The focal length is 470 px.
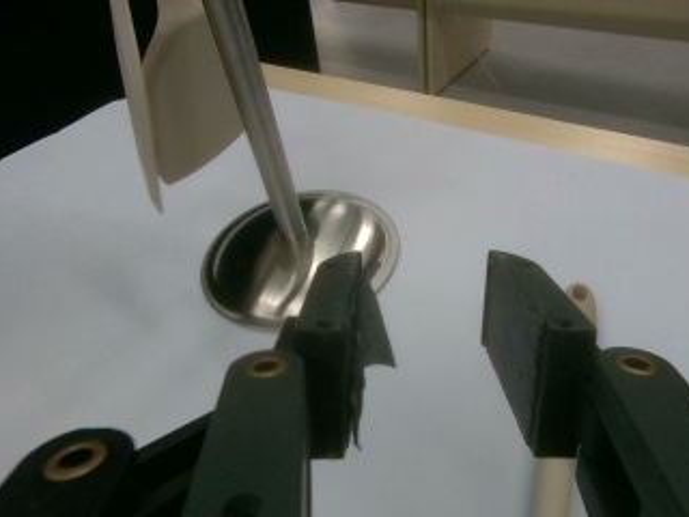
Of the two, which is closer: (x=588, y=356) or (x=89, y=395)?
(x=588, y=356)

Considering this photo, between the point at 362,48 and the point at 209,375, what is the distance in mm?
2322

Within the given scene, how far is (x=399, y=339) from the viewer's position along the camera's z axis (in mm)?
288

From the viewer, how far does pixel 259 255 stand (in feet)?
1.137

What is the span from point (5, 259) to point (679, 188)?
0.545 metres

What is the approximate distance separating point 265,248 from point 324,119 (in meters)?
0.210

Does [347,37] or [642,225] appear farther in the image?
[347,37]

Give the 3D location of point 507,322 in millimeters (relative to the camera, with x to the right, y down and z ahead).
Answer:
(31, 12, 87)

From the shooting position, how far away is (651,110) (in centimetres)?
170.5

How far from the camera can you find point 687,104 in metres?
1.706

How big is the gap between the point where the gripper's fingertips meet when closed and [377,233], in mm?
242

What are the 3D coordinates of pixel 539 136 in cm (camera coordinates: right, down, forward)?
(20.2, -12.6, 46.8)

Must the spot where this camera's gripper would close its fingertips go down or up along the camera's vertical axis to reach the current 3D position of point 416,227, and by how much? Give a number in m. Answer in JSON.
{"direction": "up", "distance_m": 0.031}

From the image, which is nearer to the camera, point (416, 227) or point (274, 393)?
point (274, 393)

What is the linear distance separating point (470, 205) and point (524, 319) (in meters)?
0.305

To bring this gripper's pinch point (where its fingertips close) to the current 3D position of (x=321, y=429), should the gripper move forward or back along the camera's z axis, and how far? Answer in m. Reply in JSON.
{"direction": "back", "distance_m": 0.033}

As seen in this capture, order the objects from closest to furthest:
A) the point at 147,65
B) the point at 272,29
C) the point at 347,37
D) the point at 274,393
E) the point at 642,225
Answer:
the point at 274,393
the point at 147,65
the point at 642,225
the point at 272,29
the point at 347,37

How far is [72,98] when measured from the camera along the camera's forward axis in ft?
3.331

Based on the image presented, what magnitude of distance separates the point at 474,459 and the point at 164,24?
0.283 m

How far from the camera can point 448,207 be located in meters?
0.372

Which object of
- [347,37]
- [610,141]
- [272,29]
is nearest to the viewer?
[610,141]

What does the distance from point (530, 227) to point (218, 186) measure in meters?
0.273

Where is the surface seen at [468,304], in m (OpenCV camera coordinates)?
(0.081, 0.030, 0.299)

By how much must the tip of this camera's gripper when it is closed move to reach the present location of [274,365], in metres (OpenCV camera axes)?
(-0.029, 0.010, -0.039)

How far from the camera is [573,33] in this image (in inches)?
90.03

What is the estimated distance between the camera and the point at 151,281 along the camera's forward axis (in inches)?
14.00

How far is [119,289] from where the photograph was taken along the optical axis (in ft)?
1.162
